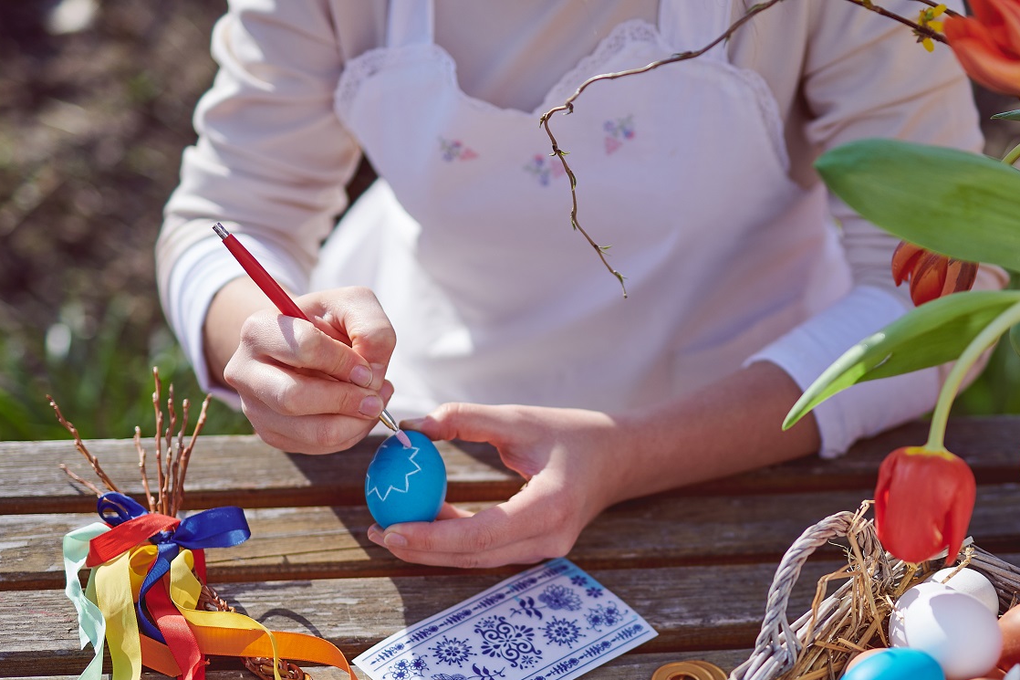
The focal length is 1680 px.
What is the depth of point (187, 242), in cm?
117.5
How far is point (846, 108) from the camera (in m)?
1.120
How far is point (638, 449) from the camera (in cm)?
105.9
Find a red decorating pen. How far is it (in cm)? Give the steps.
Pixel: (286, 304)
Edge pixels: (214, 225), (409, 444)
Size in the image = sqrt((409 - 214)**2 + (444 - 225)**2) = 293 px
Real size ~ 16.4 cm
Distance from the camera = focal length * real size / size in the image = 1680 * 16.4 / 293 = 94.0 cm
